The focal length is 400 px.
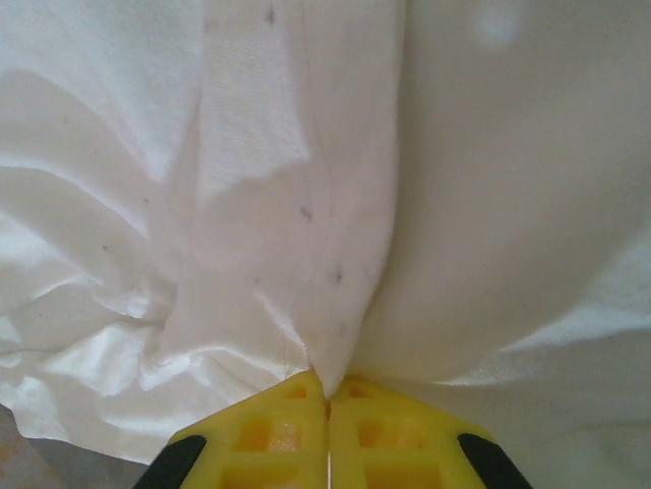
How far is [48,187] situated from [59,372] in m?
0.15

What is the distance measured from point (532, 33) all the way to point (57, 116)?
0.15m

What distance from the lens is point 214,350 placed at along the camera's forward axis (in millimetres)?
148

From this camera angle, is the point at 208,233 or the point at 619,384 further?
the point at 208,233

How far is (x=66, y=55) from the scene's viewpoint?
0.12m

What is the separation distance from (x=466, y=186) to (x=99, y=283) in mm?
139

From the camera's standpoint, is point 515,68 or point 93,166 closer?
point 515,68

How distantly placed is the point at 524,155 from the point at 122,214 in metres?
0.13

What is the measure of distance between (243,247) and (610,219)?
0.283 feet

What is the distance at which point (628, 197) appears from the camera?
70mm

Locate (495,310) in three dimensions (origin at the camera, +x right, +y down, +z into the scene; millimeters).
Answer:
(37, 16, 89)

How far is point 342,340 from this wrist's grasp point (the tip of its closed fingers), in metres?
0.01

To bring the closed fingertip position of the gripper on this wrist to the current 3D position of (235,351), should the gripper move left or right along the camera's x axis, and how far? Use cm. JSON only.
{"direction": "left", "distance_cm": 3.2}

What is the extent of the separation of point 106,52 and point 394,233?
0.09 meters

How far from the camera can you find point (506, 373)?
0.10 meters

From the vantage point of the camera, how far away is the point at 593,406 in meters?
0.09

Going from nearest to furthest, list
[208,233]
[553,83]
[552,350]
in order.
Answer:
[553,83], [552,350], [208,233]

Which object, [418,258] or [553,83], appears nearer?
[553,83]

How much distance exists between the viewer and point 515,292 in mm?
86

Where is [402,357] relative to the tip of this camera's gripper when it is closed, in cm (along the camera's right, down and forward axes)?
(1.8, -0.5, 0.9)

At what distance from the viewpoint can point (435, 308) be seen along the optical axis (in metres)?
0.09

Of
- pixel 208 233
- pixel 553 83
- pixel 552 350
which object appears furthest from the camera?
pixel 208 233

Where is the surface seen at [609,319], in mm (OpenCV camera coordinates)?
(57, 16, 81)

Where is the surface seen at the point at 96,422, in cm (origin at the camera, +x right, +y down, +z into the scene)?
(-17.2, 13.3, 28.9)

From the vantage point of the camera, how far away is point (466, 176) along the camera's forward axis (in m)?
0.08

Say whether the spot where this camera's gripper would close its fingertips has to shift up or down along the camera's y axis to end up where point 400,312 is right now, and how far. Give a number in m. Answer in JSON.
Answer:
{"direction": "up", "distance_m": 0.018}

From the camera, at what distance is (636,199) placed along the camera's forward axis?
0.228 ft
